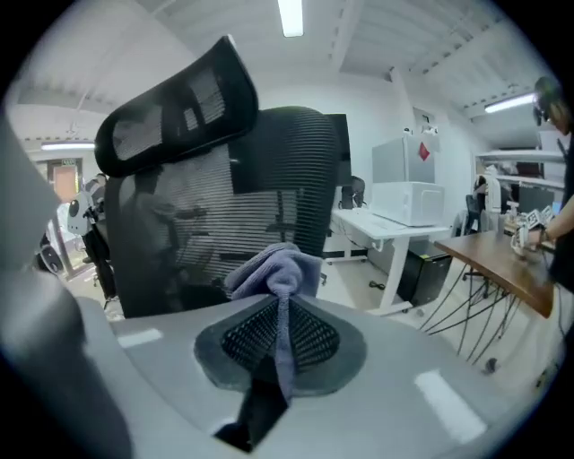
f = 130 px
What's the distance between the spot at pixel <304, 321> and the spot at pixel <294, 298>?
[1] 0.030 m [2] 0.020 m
2
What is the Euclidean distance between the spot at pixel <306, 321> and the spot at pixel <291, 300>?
0.020 m
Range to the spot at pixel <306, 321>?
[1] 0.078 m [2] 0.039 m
1
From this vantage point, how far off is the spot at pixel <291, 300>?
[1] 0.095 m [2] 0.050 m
1
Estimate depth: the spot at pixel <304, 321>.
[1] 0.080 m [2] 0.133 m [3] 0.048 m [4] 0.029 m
1
